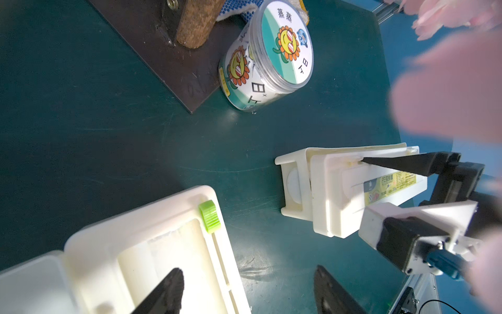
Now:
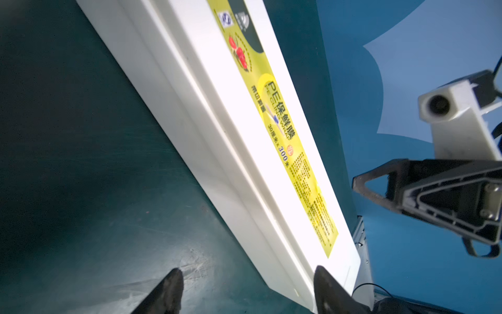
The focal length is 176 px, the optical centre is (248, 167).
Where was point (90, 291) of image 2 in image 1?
[285, 267]
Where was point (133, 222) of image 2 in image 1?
[297, 236]
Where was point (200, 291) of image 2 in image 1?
hidden
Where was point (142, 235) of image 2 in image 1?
[299, 243]
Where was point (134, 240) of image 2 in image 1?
[297, 245]
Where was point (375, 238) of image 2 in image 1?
hidden
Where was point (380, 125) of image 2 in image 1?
hidden
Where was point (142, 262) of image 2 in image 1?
[299, 257]
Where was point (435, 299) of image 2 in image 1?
out of view
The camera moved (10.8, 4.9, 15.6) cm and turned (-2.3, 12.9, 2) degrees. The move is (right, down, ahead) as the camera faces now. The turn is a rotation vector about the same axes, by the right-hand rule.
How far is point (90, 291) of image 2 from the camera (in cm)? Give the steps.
In image 1: (285, 267)
Lens distortion: small, but non-square pixels can throw off triangulation
Estimated depth ≈ 12.1 cm
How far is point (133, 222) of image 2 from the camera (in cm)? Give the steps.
In image 1: (297, 236)
Lens distortion: small, but non-square pixels can throw off triangulation
Estimated depth ≈ 14.0 cm
